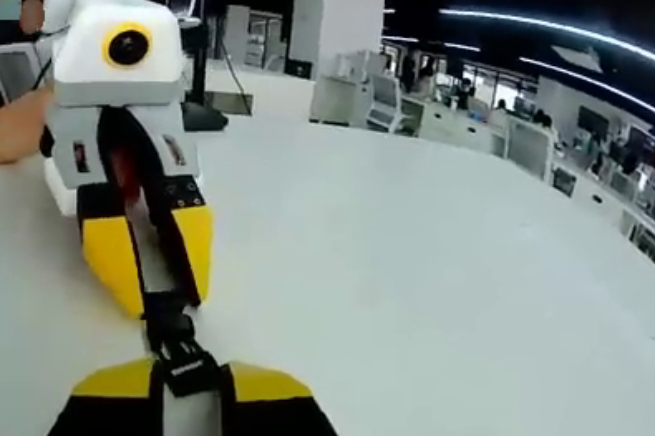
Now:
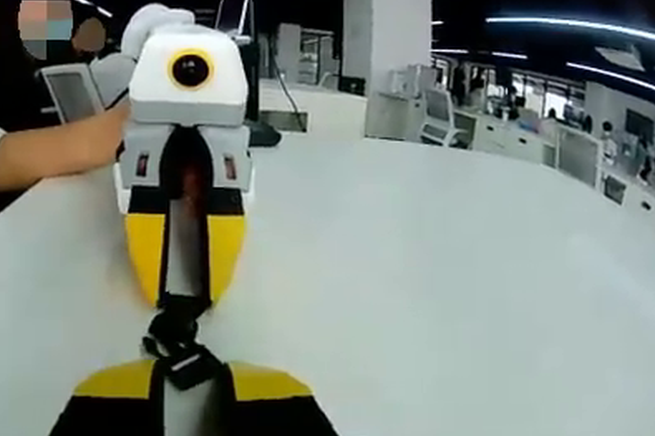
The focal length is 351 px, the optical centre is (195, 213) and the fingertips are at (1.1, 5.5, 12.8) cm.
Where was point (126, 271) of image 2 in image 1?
[78, 268]
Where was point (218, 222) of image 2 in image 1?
[184, 215]
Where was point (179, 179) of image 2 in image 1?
[110, 164]
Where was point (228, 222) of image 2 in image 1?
[192, 214]
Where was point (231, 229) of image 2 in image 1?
[198, 221]
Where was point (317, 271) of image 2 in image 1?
[274, 266]
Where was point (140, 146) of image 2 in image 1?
[71, 133]
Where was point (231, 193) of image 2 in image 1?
[185, 180]
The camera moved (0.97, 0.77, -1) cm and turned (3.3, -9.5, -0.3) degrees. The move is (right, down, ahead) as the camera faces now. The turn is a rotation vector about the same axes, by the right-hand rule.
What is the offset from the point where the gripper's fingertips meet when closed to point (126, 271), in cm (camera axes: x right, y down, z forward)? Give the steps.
Same point in image 1: (78, 268)
Lens distortion: too large to triangulate
Estimated depth ≈ 20.4 cm
Right of the camera = (x - centre x) * depth / focal length = (126 - 195) * 20.4 / 351 = -4.0 cm
Down from the camera = (y - centre y) * depth / focal length = (271 - 213) * 20.4 / 351 = 3.4 cm
From the fingertips = (right, down, depth) - fingertips = (-4.0, 3.4, 20.4) - (1.1, 5.5, 12.8) = (-5.1, -2.1, 7.6) cm
Would closing now pinch that exact spot? no
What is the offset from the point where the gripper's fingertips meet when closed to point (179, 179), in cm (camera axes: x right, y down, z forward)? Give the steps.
Same point in image 1: (110, 164)
Lens distortion: small
With the camera's turn undone = (110, 164) rotated by (-3.3, 9.5, 0.3) degrees = (170, 185)
Disparity in x = 170 - 179 = -9 px, too small to triangulate
Estimated depth ≈ 23.6 cm
Right of the camera = (x - centre x) * depth / focal length = (179 - 195) * 23.6 / 351 = -1.1 cm
Down from the camera = (y - centre y) * depth / focal length = (179 - 213) * 23.6 / 351 = -2.3 cm
From the fingertips = (right, down, depth) - fingertips = (-1.1, -2.3, 23.6) - (1.1, 5.5, 12.8) = (-2.2, -7.8, 10.8) cm
Would closing now pinch that exact spot? no
